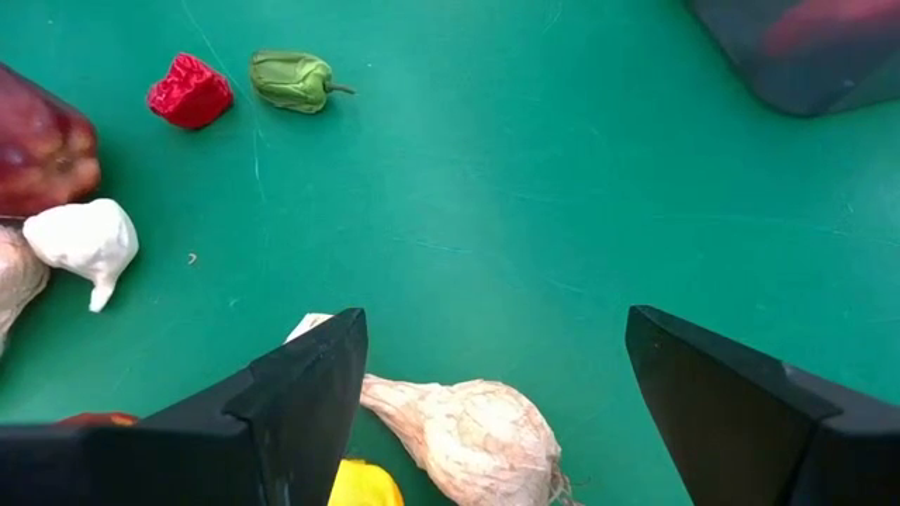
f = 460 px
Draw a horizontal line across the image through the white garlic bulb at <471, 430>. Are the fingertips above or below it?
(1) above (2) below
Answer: (1) above
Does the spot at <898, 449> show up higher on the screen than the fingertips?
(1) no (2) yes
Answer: (1) no
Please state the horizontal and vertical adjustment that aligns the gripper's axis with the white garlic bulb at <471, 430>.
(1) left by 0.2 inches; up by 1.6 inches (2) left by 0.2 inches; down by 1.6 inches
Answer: (2) left by 0.2 inches; down by 1.6 inches
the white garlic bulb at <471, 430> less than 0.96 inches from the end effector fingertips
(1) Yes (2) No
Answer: (2) No
